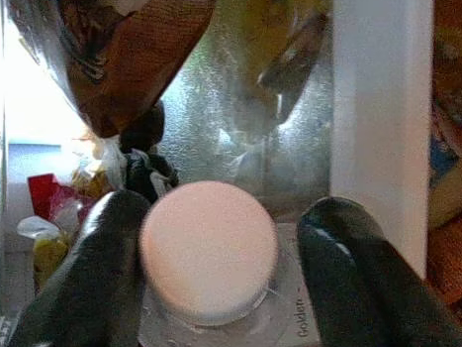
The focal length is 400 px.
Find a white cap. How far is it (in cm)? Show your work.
Position in the image: (209, 243)
Opposite edges: (208, 181), (208, 324)
Apparent size = 324 - 181 = 143 px
Actual size ≈ 3.1 cm
Depth = focal length × actual size / apparent size = 400 × 3.1 / 143 = 8.7 cm
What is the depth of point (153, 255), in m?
0.087
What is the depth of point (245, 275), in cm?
8.7
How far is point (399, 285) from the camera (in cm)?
6.6
